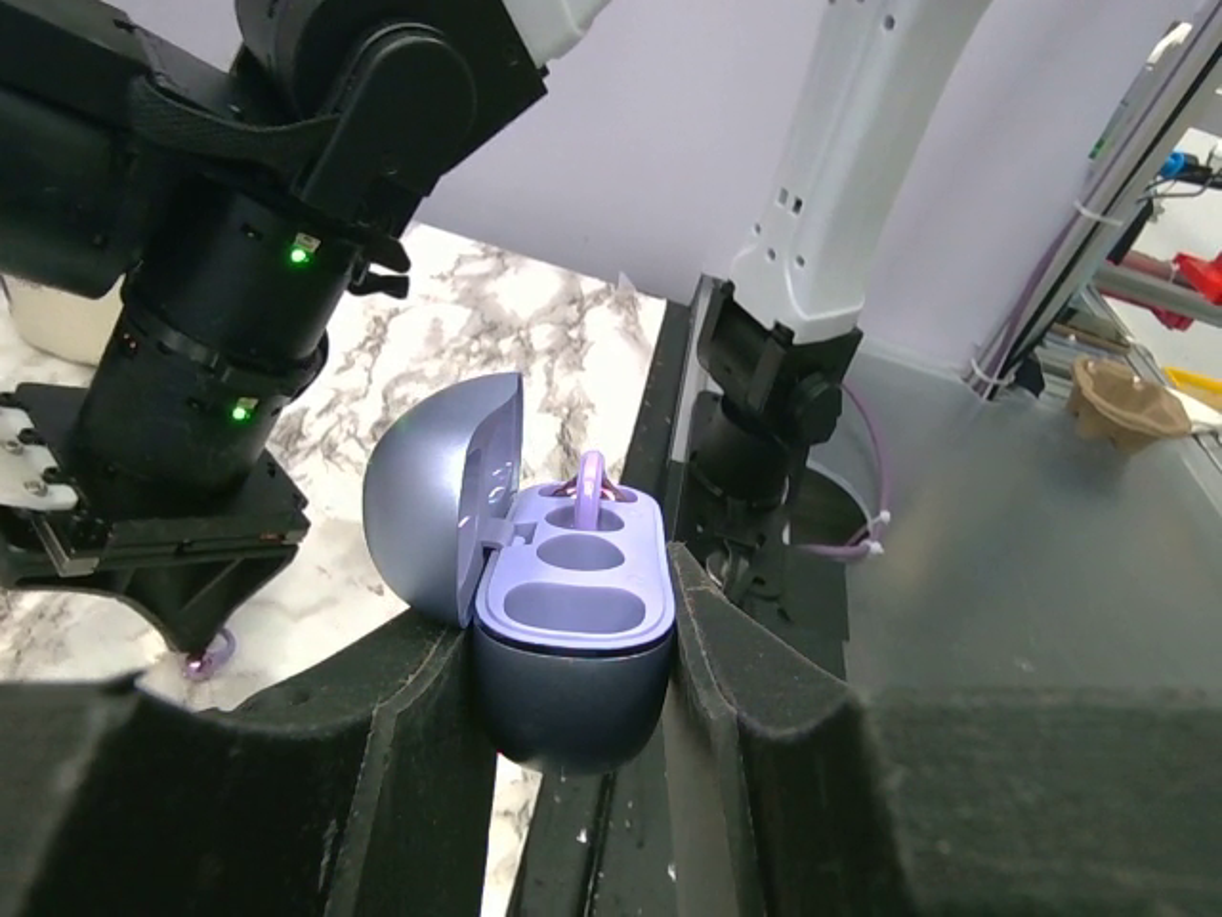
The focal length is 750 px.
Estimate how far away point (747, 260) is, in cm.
40.8
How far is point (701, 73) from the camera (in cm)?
63.7
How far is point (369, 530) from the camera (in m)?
0.096
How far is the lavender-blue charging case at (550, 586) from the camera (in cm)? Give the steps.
Actual size: about 5.5 cm
Endpoints: (424, 400), (650, 733)
Size in pixels = sqrt((650 - 424)^2 + (733 - 400)^2) = 402 px
Depth = focal length * actual size / size in pixels = 750 * 5.5 / 402 = 10.3 cm
